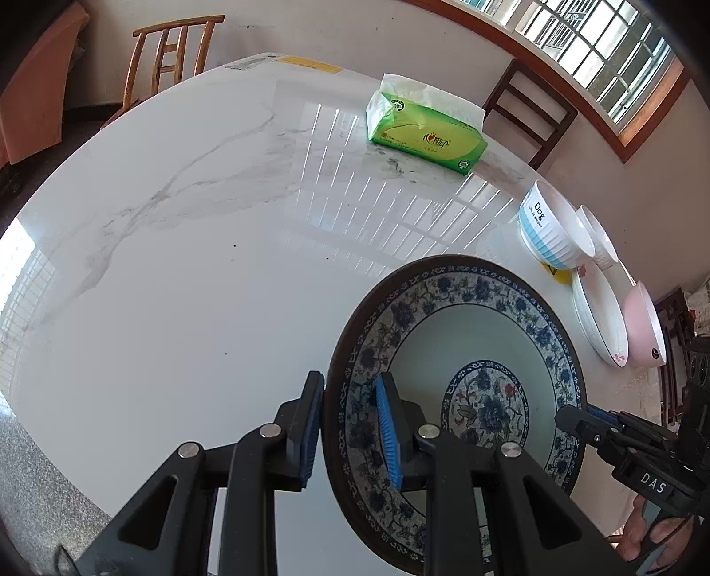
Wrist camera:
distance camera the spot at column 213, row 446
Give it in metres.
Close to 0.111 m.
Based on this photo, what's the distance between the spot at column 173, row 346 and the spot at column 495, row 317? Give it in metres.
roughly 0.208 m
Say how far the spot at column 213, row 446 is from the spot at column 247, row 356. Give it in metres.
That's roughly 0.052 m.
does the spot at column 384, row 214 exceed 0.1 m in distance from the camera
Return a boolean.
true
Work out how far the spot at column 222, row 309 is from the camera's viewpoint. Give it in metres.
Looks like 0.143 m.
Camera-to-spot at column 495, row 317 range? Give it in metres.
Roughly 0.176 m from the viewpoint.
